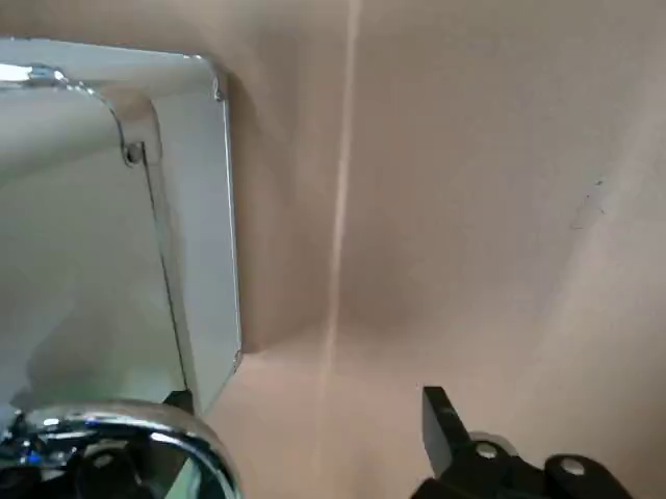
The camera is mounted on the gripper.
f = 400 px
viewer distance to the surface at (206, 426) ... 14.8 cm
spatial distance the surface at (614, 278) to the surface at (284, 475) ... 37.3 cm
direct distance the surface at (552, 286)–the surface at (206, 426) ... 21.6 cm
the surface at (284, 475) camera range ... 43.5 cm
